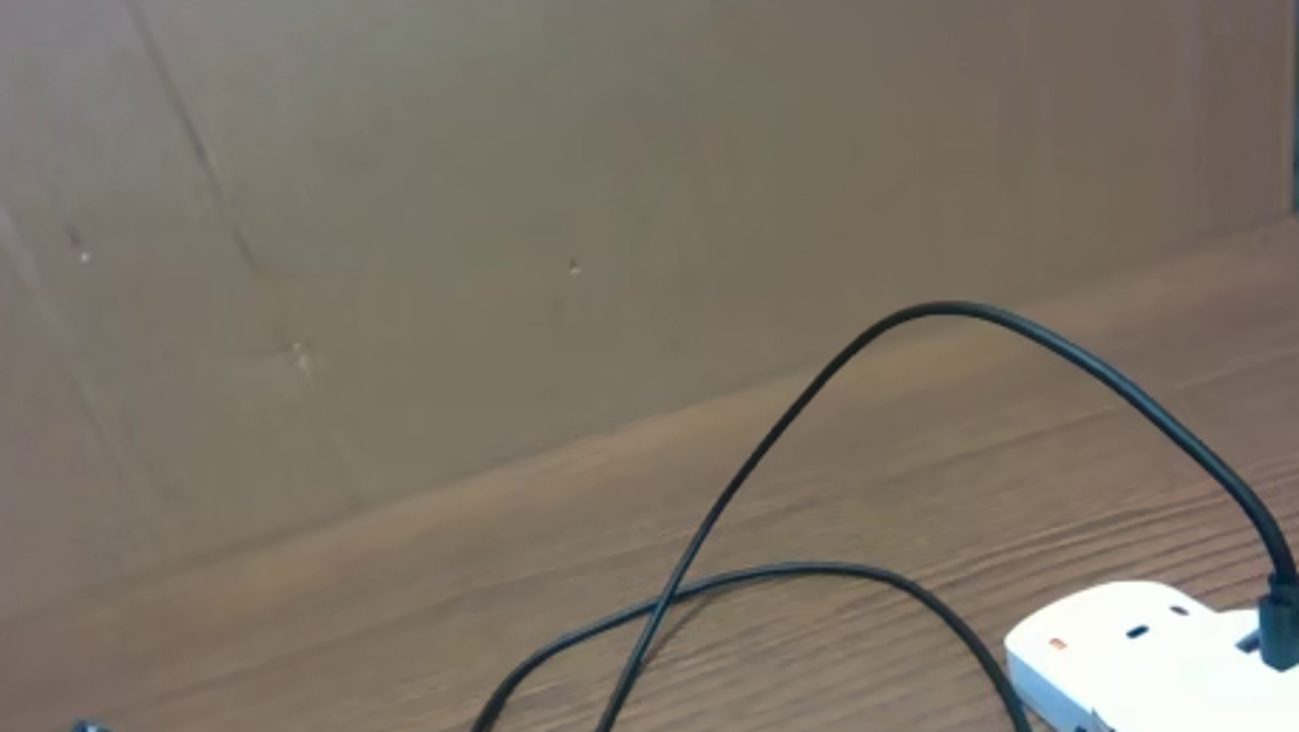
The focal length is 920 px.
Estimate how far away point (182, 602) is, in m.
0.614
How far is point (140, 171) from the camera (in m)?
0.558
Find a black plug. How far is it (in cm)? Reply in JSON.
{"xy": [1291, 600], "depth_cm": 24.3}
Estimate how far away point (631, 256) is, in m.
0.595
